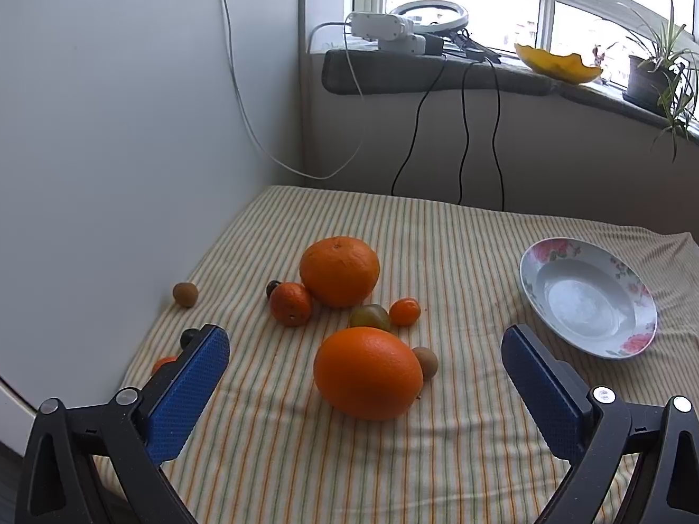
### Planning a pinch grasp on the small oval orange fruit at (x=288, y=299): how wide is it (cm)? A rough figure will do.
To fit around the small oval orange fruit at (x=288, y=299), the fingers should spread 4 cm.

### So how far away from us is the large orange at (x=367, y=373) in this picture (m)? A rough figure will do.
Seen from the camera, the large orange at (x=367, y=373) lies at a depth of 0.19 m.

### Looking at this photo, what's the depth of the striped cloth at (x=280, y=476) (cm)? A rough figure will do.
From where the picture was taken, the striped cloth at (x=280, y=476) is about 17 cm away.

